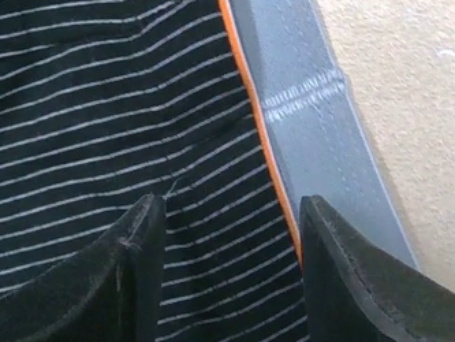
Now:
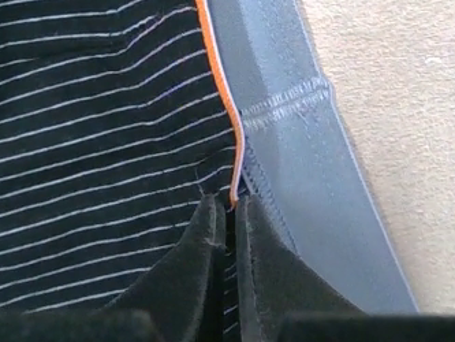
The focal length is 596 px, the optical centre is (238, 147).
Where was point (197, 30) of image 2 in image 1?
[215, 15]
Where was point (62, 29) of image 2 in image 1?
[78, 15]
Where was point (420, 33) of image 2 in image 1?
[431, 25]
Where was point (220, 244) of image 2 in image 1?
on the gripper
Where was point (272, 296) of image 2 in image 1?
on the gripper
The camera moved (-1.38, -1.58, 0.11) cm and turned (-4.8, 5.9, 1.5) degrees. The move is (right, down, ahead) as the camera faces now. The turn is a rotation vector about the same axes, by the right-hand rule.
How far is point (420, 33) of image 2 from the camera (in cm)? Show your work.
Match in image 1: (431, 25)
Lens distortion: small
Corrected for the turn = (431, 25) rotated by (4.8, -5.9, -1.5) degrees = (365, -28)
Shift in y = -28 − 33 = -61 px
Pixels from centre = -28 − 147 = -175 px
Depth = (focal length × move down − pixels from centre × move ahead) / shift = (596 × (-1.58) − (-175) × 0.11) / (-61) = (-941.68 − (-19.25)) / (-61) = -922.43 / (-61) = 15.1 cm
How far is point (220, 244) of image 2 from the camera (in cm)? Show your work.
Match in image 1: it moves with the camera, so can't triangulate
Estimated depth ≈ 10.9 cm
